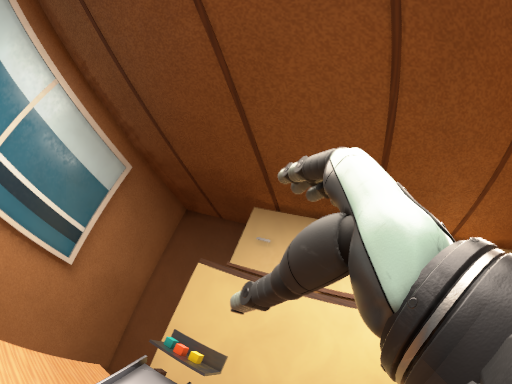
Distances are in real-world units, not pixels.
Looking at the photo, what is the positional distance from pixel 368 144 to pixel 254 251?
1.174 meters

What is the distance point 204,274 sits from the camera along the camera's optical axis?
5.181 ft

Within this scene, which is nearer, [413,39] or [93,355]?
[413,39]

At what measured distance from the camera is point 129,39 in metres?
1.087

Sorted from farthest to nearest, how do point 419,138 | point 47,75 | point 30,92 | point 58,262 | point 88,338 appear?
1. point 88,338
2. point 58,262
3. point 47,75
4. point 30,92
5. point 419,138

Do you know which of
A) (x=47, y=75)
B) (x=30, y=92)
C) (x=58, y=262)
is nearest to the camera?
(x=30, y=92)

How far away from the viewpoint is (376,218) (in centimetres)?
8.0

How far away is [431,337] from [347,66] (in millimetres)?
1050

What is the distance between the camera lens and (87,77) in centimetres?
148.8

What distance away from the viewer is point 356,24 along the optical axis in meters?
0.699

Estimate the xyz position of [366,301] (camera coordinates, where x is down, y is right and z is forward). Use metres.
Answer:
(0.038, 0.038, 0.071)

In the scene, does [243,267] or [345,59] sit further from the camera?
[243,267]

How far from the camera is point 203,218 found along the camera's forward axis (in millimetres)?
2854

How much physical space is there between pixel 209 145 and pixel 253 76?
2.384ft

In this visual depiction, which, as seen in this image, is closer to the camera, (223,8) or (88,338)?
(223,8)

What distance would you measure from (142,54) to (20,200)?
4.347ft

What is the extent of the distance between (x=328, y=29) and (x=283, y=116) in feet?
1.784

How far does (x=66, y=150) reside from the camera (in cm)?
144.5

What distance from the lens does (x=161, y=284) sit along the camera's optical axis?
244.6 cm

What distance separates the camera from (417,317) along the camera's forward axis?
1.90 inches

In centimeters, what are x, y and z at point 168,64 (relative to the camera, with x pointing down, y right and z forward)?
(-72.6, -49.8, 118.3)

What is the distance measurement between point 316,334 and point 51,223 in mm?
2006

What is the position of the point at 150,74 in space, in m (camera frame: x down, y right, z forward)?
(-0.734, -0.659, 1.288)
